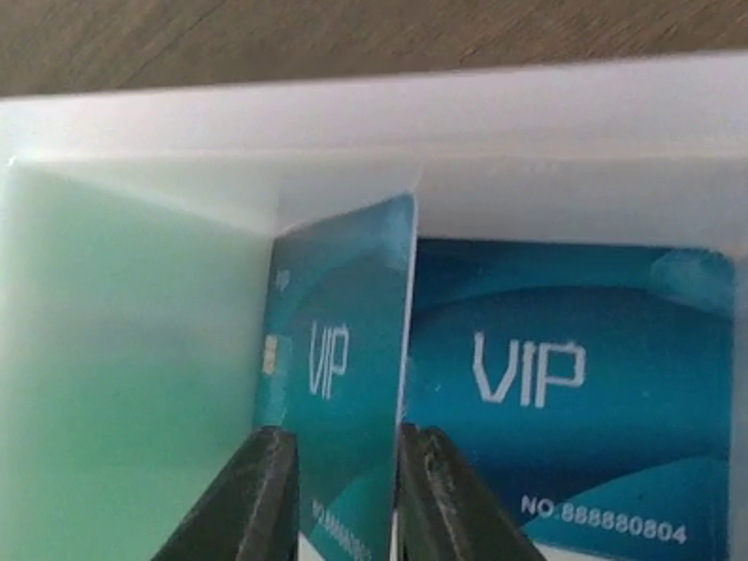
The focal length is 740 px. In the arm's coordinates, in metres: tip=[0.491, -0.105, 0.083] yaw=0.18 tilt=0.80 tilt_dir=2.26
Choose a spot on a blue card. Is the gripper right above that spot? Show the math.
Blue card: pixel (571, 366)
Spot straight below the gripper: (465, 446)
Error right in the image ≈ 0.021 m
Error up in the image ≈ 0.014 m
Image right, in the arm's axes = (cos(yaw), sin(yaw)) = (cos(0.18), sin(0.18)) = (0.984, 0.179)
Image up, in the arm's axes = (-sin(yaw), cos(yaw)) = (-0.179, 0.984)
Move = error right · image right + error up · image up = 0.021 · (0.984, 0.179) + 0.014 · (-0.179, 0.984) = (0.018, 0.018) m
New position = tip + move = (0.491, -0.105) + (0.018, 0.018) = (0.509, -0.087) m
Length of the move = √(0.018² + 0.018²) = 0.025 m
Lined up (within 0.02 m)? 0.025 ≥ 0.02, so no
